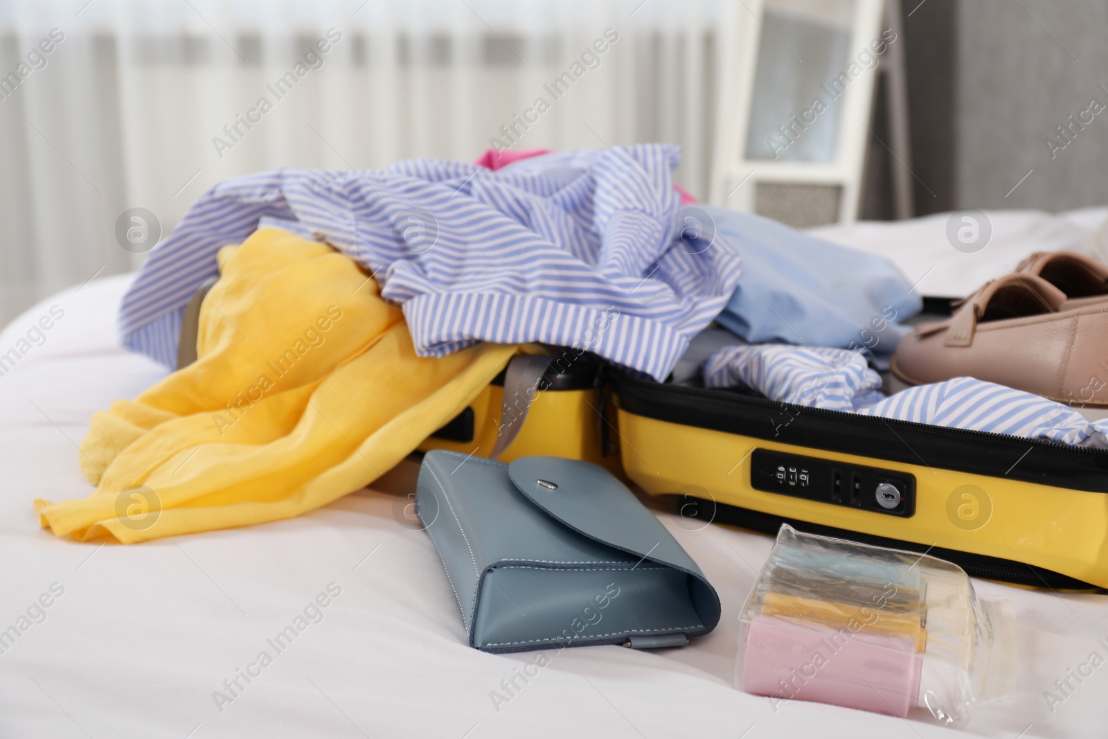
Seen from the camera, the surface at (x=172, y=265) lies at a depth of 1.056 m.
Seen from the camera, the gray leather clutch lies at a depth of 0.707 m.
Seen from the camera, the suitcase combination lock lies at a depth of 0.779 m.
Seen from the camera, the transparent plastic pouch lies at a depth of 0.652 m.
